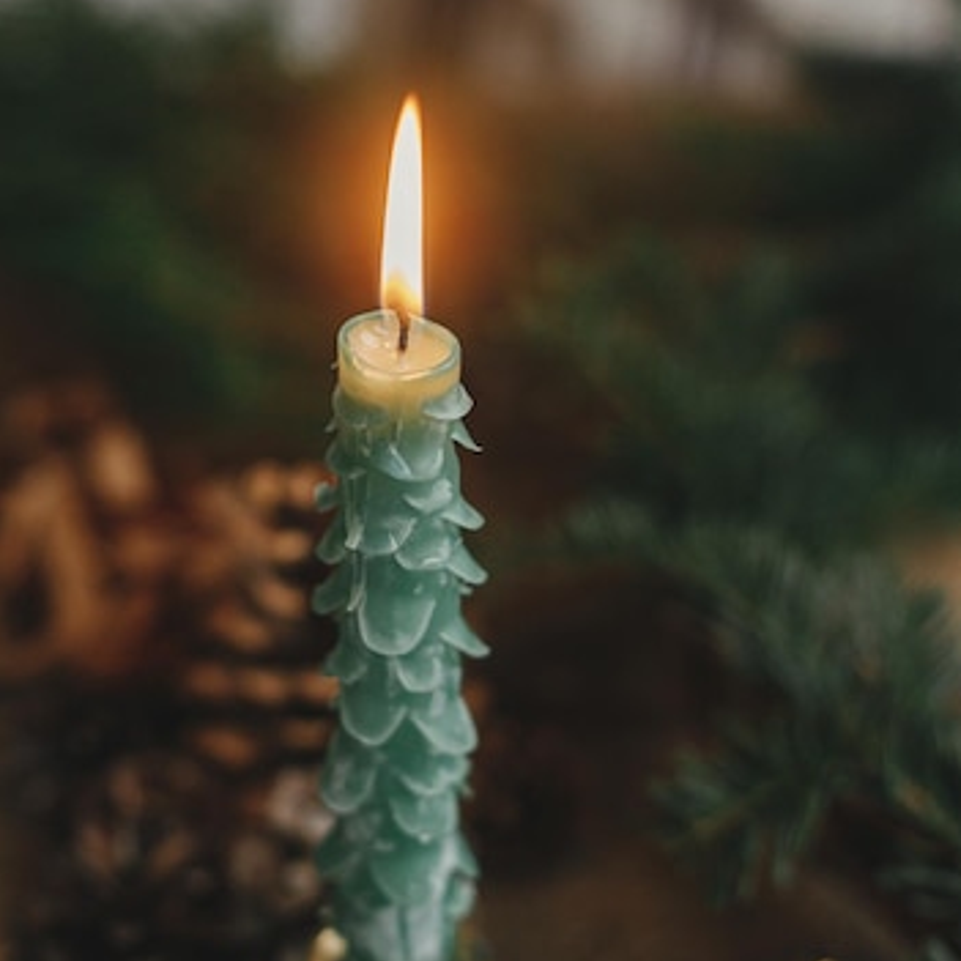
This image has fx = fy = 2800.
How long is the candle flame located at (403, 220), measured along its longest visible side? [millimetres] Roughly is fine.

38 mm.

How far off is the green candle located at (398, 639) from whoever took this picture? [millimetres] Roughly is fine.

453 mm.

How far is the candle flame located at (403, 220) from me, looking through this camera? [millimetres] Roughly is fine.

436 mm.

